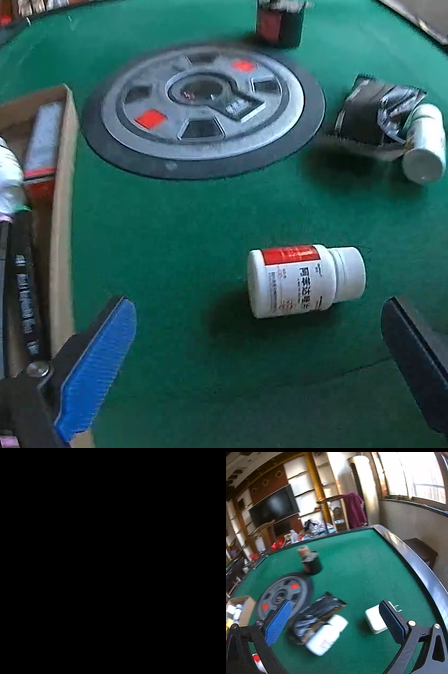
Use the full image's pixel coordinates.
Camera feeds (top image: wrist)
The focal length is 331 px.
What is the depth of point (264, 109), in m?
0.282
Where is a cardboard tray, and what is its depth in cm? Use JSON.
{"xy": [61, 188], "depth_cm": 17.7}
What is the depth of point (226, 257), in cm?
19.2
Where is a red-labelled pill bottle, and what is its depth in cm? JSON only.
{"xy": [306, 280], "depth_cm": 15.0}
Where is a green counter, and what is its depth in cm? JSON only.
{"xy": [205, 409], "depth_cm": 13.7}
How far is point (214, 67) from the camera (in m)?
0.325
